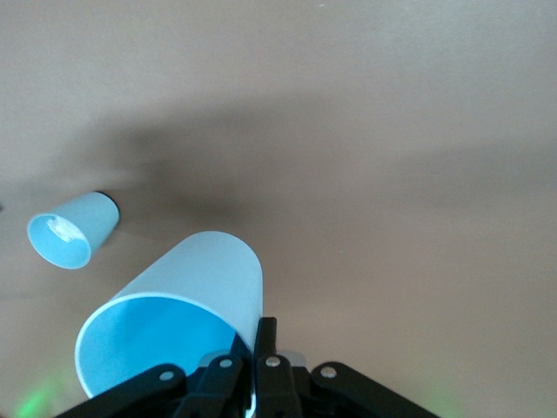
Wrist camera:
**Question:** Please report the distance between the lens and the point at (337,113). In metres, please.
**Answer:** 0.359

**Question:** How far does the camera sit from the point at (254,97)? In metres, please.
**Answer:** 0.365

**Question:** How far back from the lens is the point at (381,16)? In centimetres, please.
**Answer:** 31.7

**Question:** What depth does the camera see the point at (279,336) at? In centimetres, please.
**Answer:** 49.8

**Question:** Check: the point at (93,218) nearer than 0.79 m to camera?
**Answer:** Yes.

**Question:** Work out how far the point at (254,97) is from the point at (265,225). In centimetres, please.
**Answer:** 15.4

